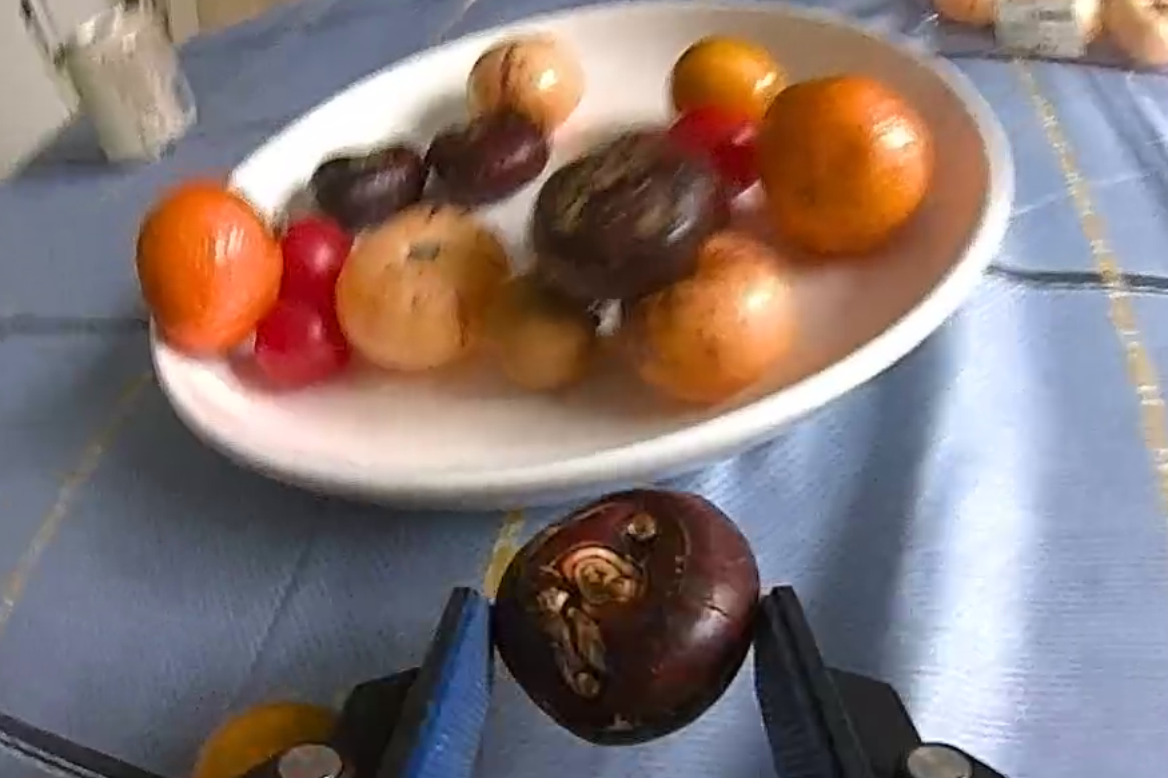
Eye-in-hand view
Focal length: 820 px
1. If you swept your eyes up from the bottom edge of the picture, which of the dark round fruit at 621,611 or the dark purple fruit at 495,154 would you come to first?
the dark round fruit
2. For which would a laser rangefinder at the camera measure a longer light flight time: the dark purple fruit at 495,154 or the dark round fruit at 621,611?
the dark purple fruit
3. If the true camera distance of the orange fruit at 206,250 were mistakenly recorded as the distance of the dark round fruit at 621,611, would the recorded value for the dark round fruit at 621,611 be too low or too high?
too high
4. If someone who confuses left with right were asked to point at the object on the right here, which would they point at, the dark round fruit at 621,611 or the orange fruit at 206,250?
the orange fruit
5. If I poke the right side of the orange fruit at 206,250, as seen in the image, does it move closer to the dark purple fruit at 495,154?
no
